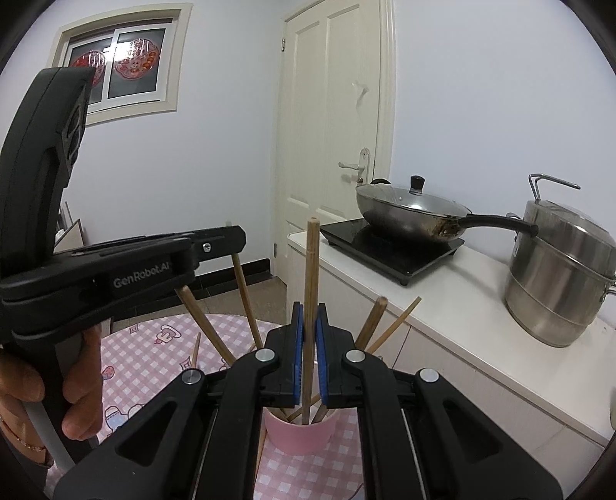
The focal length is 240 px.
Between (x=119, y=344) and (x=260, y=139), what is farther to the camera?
(x=260, y=139)

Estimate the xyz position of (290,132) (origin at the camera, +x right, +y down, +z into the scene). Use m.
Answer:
(-0.104, -0.739, 1.357)

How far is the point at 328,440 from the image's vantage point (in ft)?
0.701

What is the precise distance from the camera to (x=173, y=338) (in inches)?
14.10

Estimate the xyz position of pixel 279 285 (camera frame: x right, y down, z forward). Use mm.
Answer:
(-212, 263, 1799)

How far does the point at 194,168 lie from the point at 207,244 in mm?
1472

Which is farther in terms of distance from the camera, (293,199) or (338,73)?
(293,199)

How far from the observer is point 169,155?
1206 mm

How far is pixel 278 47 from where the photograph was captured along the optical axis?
1.221m

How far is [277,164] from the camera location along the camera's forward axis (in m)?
1.546

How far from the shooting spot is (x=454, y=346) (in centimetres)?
29.6

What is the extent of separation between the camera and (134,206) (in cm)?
118.2

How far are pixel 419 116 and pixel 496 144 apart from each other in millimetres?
304

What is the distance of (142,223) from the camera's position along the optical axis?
1.252m

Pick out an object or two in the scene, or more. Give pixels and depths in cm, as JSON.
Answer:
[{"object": "cup", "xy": [299, 435], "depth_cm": 16.9}, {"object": "upright chopstick", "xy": [312, 270], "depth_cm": 9.7}]

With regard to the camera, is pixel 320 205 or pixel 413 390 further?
pixel 320 205

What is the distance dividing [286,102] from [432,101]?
0.985 m

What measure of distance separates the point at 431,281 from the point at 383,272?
11.2 centimetres
